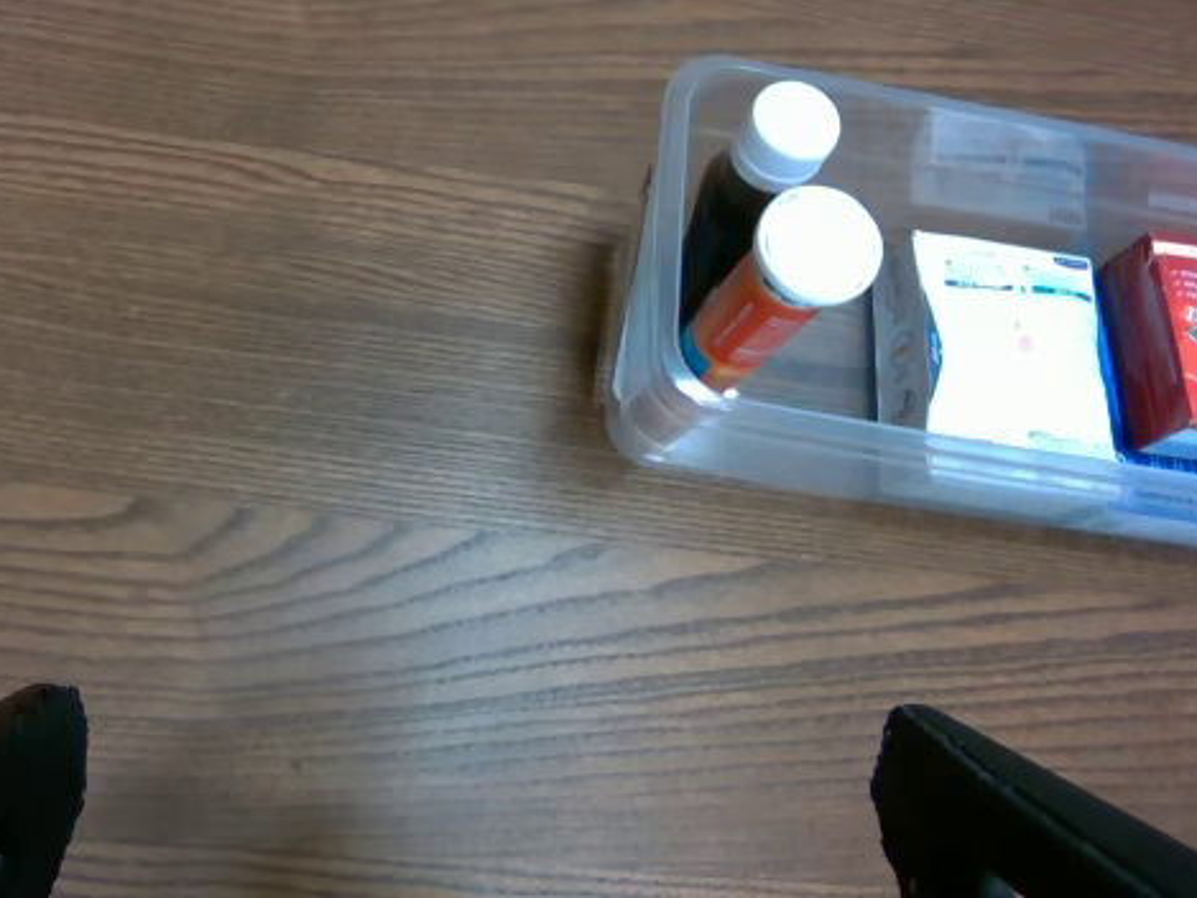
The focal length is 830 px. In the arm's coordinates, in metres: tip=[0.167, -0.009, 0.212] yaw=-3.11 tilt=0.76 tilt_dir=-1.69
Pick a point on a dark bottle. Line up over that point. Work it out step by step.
Dark bottle: pixel (777, 154)
Spot straight below the gripper: (391, 702)
Offset right in the picture ≈ 0.109 m
Offset up in the picture ≈ 0.166 m
Picture right, in the arm's axes = (cos(yaw), sin(yaw)) = (cos(-3.11), sin(-3.11)) = (-1.000, -0.032)
Picture up, in the arm's axes = (-sin(yaw), cos(yaw)) = (0.032, -1.000)
Move = offset right × picture right + offset up × picture up = 0.109 × (-1.000, -0.032) + 0.166 × (0.032, -1.000) = (-0.104, -0.169) m
New position = tip + move = (0.167, -0.009) + (-0.104, -0.169) = (0.063, -0.178) m
Distance to move = √((-0.104)² + (-0.169)²) = 0.198 m
Already lined up (within 0.02 m)? 0.198 ≥ 0.02, so no
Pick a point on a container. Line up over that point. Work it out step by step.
Container: pixel (960, 169)
Spot straight below the gripper: (391, 702)
Offset right in the picture ≈ 0.207 m
Offset up in the picture ≈ 0.198 m
Picture right, in the arm's axes = (cos(yaw), sin(yaw)) = (cos(-3.11), sin(-3.11)) = (-1.000, -0.032)
Picture up, in the arm's axes = (-sin(yaw), cos(yaw)) = (0.032, -1.000)
Move = offset right × picture right + offset up × picture up = 0.207 × (-1.000, -0.032) + 0.198 × (0.032, -1.000) = (-0.201, -0.205) m
New position = tip + move = (0.167, -0.009) + (-0.201, -0.205) = (-0.034, -0.214) m
Distance to move = √((-0.201)² + (-0.205)²) = 0.287 m
Already lined up (within 0.02 m)? 0.287 ≥ 0.02, so no
